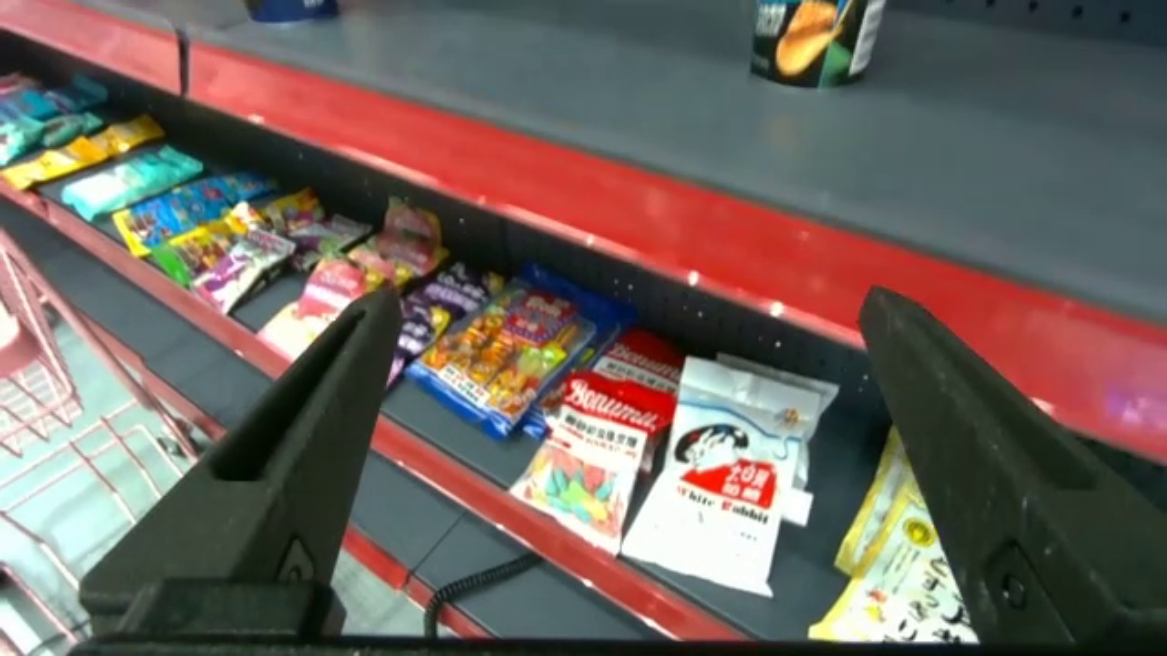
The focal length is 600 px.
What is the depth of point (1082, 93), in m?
0.331
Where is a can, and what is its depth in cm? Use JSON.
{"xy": [812, 33], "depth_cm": 30.8}
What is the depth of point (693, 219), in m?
0.267
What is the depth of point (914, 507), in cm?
57.3
